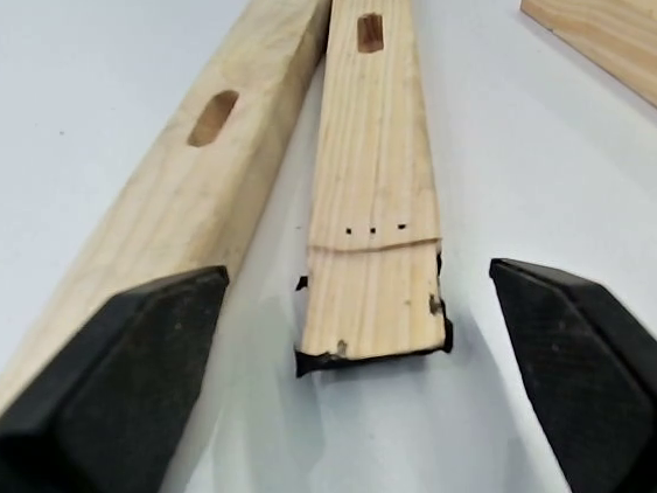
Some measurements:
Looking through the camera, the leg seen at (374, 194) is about 113 millimeters away.
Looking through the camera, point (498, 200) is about 127 millimeters away.
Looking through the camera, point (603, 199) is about 125 millimeters away.
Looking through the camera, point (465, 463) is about 83 millimeters away.
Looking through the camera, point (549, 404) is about 69 millimeters away.
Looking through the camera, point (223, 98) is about 148 millimeters away.
